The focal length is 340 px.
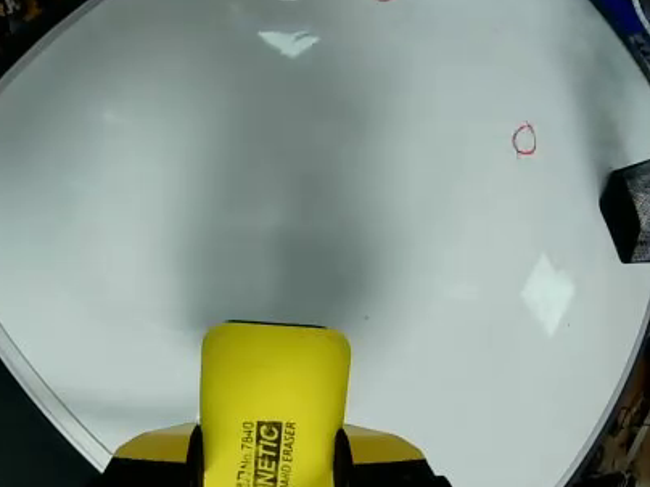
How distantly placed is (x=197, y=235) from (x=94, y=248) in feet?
0.20

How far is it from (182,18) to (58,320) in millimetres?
210

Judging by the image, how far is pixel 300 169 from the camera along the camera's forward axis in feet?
0.59

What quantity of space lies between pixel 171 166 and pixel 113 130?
1.82 inches

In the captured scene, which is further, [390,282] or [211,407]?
[390,282]

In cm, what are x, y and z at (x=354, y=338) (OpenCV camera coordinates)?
(1.7, 5.0, 17.5)

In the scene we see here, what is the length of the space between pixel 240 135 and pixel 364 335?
12.7 centimetres

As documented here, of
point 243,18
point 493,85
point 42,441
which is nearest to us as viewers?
point 42,441

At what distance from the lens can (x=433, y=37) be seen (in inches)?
8.57

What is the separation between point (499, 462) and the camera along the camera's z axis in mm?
187

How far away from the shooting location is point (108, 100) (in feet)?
0.54

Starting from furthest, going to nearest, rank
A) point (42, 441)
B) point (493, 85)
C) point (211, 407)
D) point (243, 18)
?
point (493, 85) > point (243, 18) > point (42, 441) > point (211, 407)

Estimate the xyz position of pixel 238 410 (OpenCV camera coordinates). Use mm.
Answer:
(-24, 48, 86)

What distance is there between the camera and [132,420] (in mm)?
143

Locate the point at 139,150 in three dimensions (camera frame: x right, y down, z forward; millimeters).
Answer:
(-101, -55, 164)

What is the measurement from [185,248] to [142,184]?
4.4 cm

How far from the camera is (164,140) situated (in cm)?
16.8

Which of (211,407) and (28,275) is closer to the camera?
(211,407)

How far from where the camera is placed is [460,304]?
0.19 m

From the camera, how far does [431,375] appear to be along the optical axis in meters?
0.18

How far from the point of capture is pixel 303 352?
0.09 metres

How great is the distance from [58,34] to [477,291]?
347mm

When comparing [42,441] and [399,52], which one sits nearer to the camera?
[42,441]
